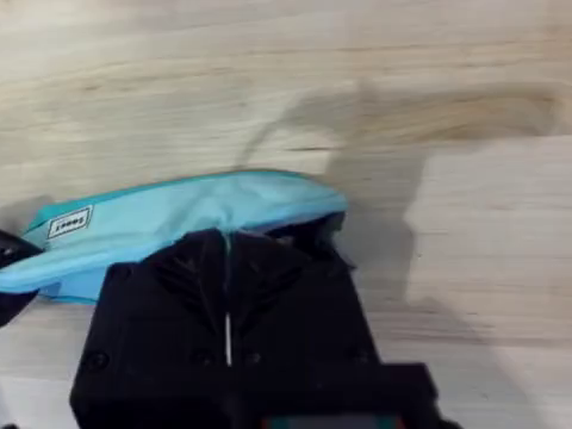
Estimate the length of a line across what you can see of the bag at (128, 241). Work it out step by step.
Physical span: about 21.4 cm
Endpoints: (2, 268), (343, 196)
Apparent span = sqrt((343 - 2)^2 + (268 - 196)^2) = 349 px
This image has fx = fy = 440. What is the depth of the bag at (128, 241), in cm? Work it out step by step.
Distance from the camera = focal length * physical span / apparent span = 440 * 21.4 / 349 = 27.0 cm
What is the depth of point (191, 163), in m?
0.33
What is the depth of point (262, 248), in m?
0.16
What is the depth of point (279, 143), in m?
0.31
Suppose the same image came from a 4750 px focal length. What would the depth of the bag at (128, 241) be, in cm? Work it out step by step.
Distance from the camera = focal length * physical span / apparent span = 4750 * 21.4 / 349 = 291.3 cm
